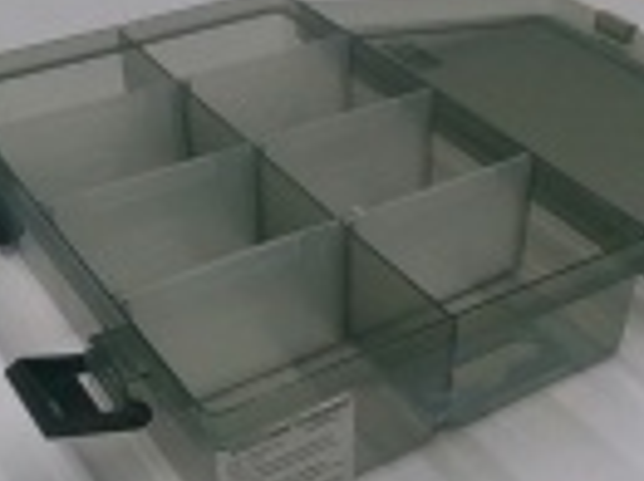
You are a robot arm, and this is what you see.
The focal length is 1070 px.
Need depth of the spot at pixel <336, 80> from the camera. Tell me briefly.
Roughly 37.9 centimeters from the viewpoint.
Need depth of the small white label near <287, 458> from the camera. Tell me briefly.
Roughly 23.7 centimeters from the viewpoint.
Need depth of the spot at pixel <336, 404> from the camera. Tell me briefly.
Roughly 23.5 centimeters from the viewpoint.
Need depth of the spot at pixel <543, 31> from the camera. Tell me briefly.
Roughly 45.5 centimeters from the viewpoint.
Need depth of the spot at pixel <464, 61> from the camera. Tell me briefly.
Roughly 42.2 centimeters from the viewpoint.
